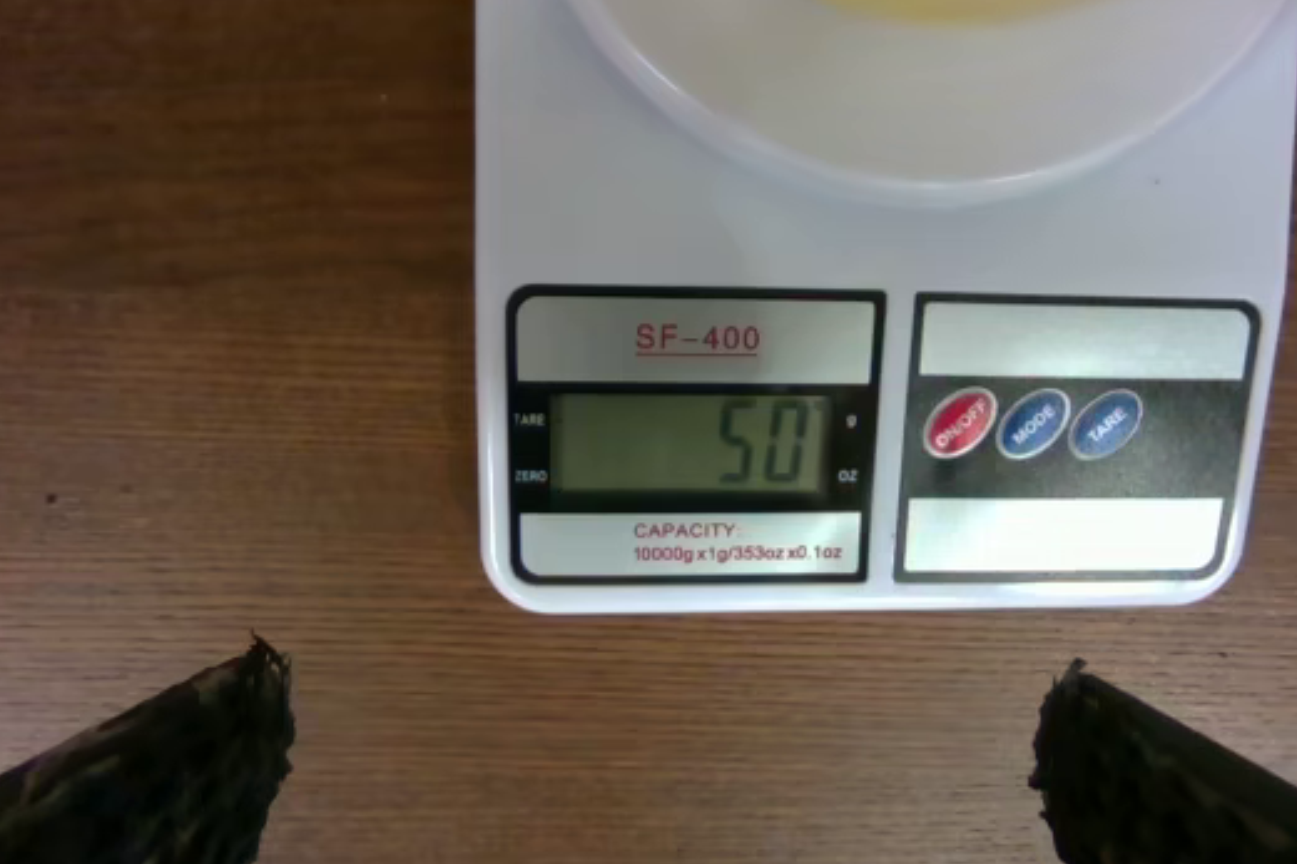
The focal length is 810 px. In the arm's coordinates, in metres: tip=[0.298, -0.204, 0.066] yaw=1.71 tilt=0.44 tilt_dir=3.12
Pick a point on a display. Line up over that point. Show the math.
Display: at (636, 444)
Spot straight below the gripper: (650, 591)
Gap right in the image ≈ -0.003 m
Gap up in the image ≈ 0.029 m
Image right, in the arm's axes = (cos(yaw), sin(yaw)) = (cos(1.71), sin(1.71)) = (-0.139, 0.990)
Image up, in the arm's axes = (-sin(yaw), cos(yaw)) = (-0.990, -0.139)
Move = gap right × image right + gap up × image up = -0.003 × (-0.139, 0.990) + 0.029 × (-0.990, -0.139) = (-0.028, -0.007) m
Target = tip + move = (0.298, -0.204) + (-0.028, -0.007) = (0.270, -0.211) m
Length of the move = √((-0.028)² + (-0.007)²) = 0.029 m
Lined up before moving (within 0.02 m)? 0.029 ≥ 0.02, so no
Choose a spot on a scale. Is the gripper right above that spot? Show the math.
Scale: at (884, 240)
Spot straight below the gripper: (650, 591)
Gap right in the image ≈ 0.041 m
Gap up in the image ≈ 0.066 m
Image right, in the arm's axes = (cos(yaw), sin(yaw)) = (cos(1.71), sin(1.71)) = (-0.139, 0.990)
Image up, in the arm's axes = (-sin(yaw), cos(yaw)) = (-0.990, -0.139)
Move = gap right × image right + gap up × image up = 0.041 × (-0.139, 0.990) + 0.066 × (-0.990, -0.139) = (-0.071, 0.031) m
Target = tip + move = (0.298, -0.204) + (-0.071, 0.031) = (0.227, -0.173) m
Length of the move = √((-0.071)² + 0.031²) = 0.077 m
Lined up (within 0.02 m)? 0.077 ≥ 0.02, so no
